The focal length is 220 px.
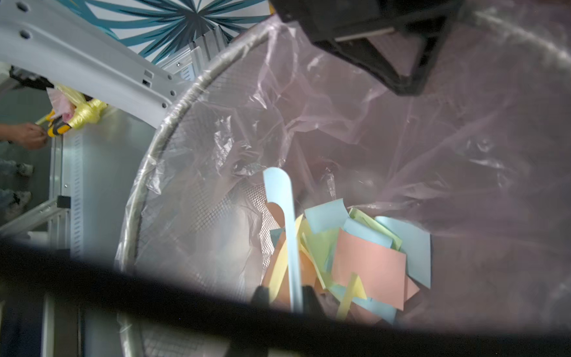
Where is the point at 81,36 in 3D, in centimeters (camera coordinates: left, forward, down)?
(17.8, 18.5, -11.6)

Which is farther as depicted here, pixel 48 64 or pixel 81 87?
pixel 81 87

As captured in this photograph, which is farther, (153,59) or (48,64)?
(153,59)

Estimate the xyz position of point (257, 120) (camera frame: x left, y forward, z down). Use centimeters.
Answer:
(2.3, 17.2, -4.3)

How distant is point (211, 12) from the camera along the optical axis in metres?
0.502

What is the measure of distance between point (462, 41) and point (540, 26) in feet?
0.079

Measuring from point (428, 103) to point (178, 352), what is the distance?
0.680 feet

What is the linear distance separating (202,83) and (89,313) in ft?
1.922

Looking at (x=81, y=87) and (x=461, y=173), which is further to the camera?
(x=81, y=87)

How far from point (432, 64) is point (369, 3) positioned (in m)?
0.062

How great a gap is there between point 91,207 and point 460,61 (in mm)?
715

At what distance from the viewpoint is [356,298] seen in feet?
0.725

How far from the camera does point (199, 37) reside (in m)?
0.547

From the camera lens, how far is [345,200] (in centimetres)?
26.9

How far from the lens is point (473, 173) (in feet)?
0.445

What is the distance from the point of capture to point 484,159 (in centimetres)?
12.5

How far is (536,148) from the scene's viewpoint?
98mm

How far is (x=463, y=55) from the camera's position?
10.5 centimetres

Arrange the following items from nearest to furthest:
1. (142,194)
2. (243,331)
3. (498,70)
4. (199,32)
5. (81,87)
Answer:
(243,331) < (498,70) < (142,194) < (81,87) < (199,32)

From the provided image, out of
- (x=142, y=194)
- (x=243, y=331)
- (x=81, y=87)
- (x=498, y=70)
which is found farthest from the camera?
(x=81, y=87)

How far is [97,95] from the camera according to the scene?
0.225 metres

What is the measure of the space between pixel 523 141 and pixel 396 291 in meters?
0.167

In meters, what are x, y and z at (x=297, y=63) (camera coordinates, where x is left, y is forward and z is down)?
(-0.008, 0.142, -0.071)
